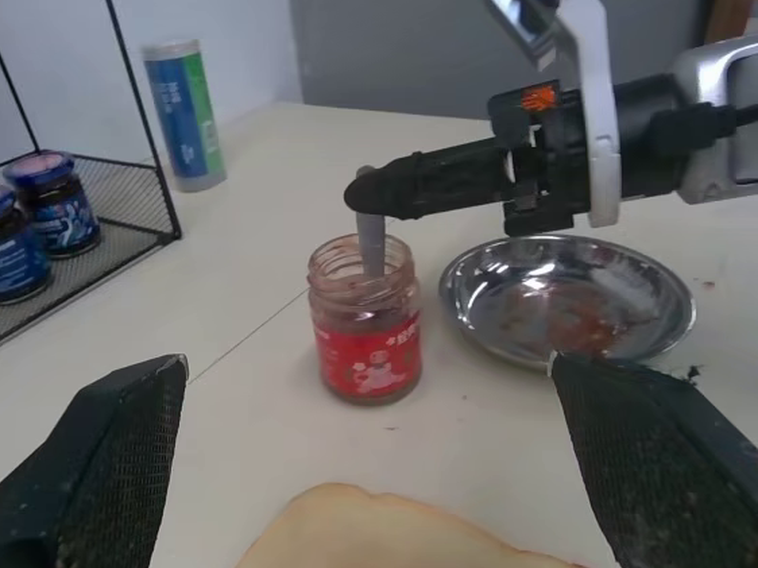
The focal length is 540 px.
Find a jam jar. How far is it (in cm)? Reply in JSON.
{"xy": [363, 316], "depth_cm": 25.2}
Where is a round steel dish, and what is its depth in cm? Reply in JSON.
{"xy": [529, 298], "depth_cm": 34.3}
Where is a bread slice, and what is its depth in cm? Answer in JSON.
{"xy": [355, 565], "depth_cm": 21.0}
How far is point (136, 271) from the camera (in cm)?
45.0
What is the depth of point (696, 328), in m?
0.309
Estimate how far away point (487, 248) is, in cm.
36.4
